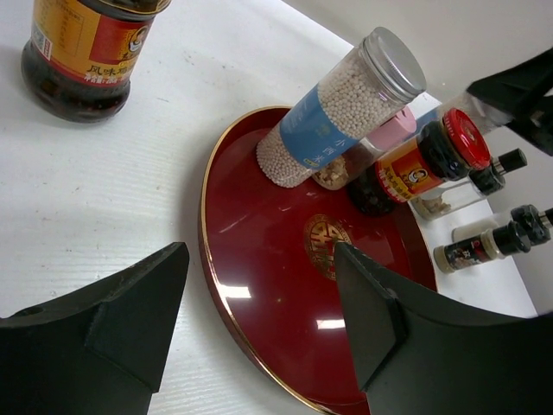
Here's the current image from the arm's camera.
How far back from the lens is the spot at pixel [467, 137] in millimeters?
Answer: 311
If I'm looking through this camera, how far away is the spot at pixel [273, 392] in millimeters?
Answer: 245
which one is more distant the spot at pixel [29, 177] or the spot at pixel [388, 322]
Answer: spot at pixel [29, 177]
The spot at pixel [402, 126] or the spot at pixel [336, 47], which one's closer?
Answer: spot at pixel [402, 126]
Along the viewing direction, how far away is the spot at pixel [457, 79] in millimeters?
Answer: 778
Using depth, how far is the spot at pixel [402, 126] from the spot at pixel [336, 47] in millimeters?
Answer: 326
